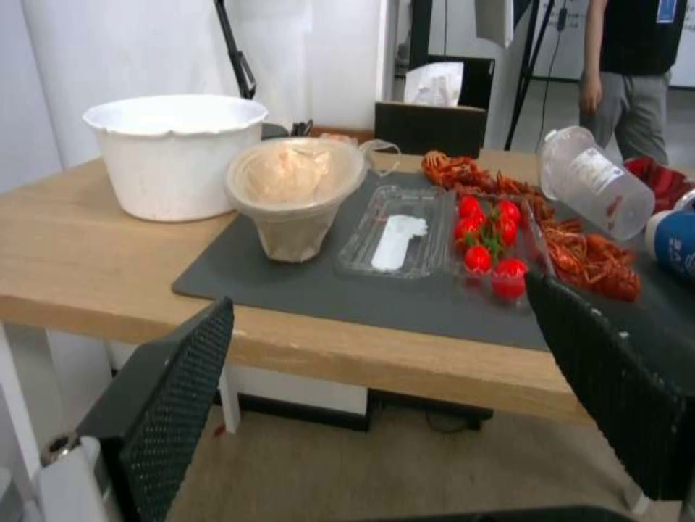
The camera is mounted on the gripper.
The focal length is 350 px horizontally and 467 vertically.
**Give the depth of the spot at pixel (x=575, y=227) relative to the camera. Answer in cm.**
42.0 centimetres

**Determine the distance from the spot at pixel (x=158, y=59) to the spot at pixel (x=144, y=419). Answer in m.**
1.017 metres

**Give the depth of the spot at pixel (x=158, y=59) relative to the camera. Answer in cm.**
89.1 centimetres

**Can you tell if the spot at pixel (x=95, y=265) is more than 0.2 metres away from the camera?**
Yes

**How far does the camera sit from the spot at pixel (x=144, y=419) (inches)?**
2.9 inches

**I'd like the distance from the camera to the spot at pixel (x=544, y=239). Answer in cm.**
37.2 centimetres

